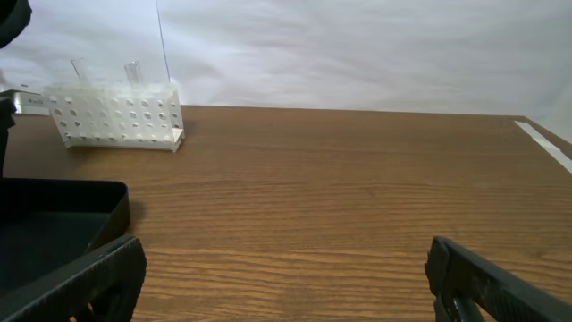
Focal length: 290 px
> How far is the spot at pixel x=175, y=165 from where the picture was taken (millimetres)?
433 millimetres
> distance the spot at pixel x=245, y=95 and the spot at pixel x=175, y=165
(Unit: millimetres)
242 millimetres
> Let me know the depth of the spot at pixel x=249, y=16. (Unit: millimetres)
529 millimetres
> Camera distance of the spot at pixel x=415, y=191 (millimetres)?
402 millimetres
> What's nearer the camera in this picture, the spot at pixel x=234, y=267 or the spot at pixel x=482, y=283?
the spot at pixel x=482, y=283
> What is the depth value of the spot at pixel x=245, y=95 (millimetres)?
610 millimetres
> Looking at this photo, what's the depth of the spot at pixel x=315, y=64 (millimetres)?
576 millimetres
